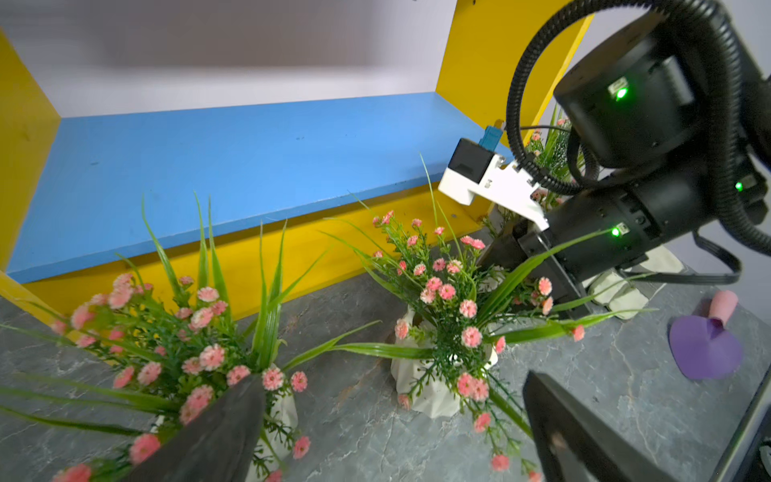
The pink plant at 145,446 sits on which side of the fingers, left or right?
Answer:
Left
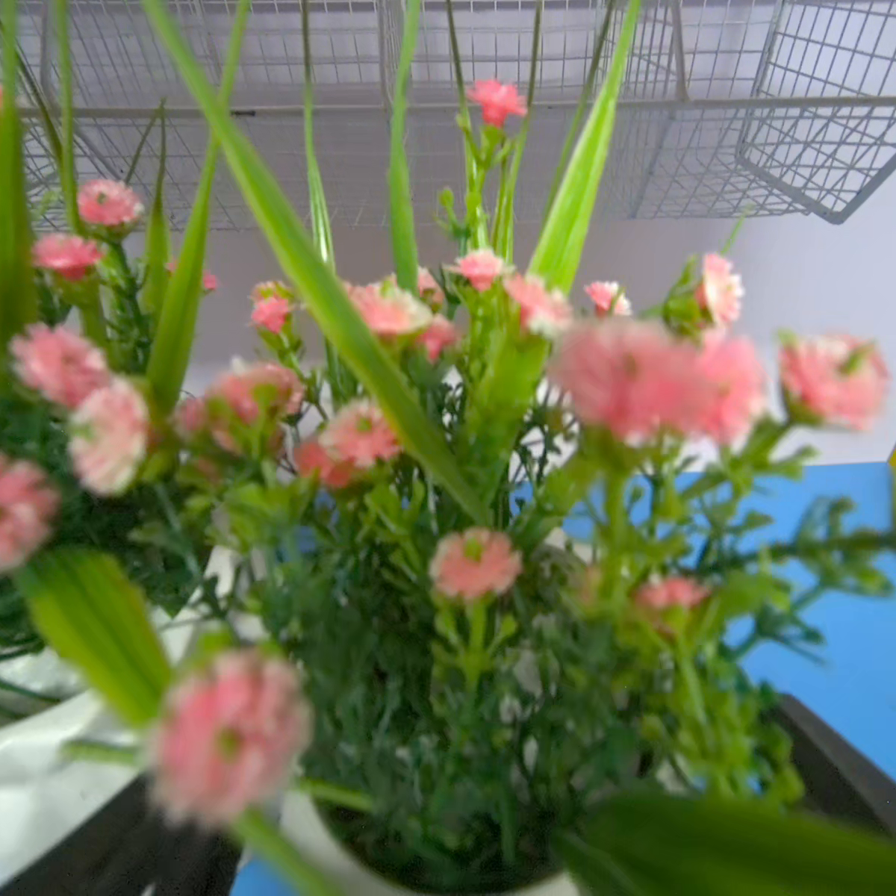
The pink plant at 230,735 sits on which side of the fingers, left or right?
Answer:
Left
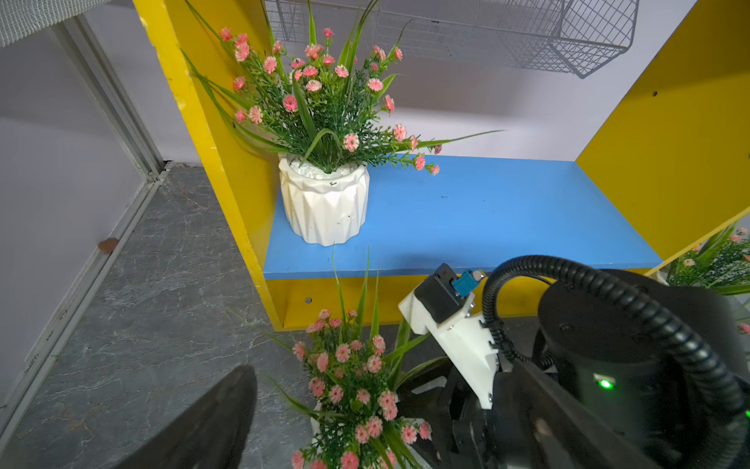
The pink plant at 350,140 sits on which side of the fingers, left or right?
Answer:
Left
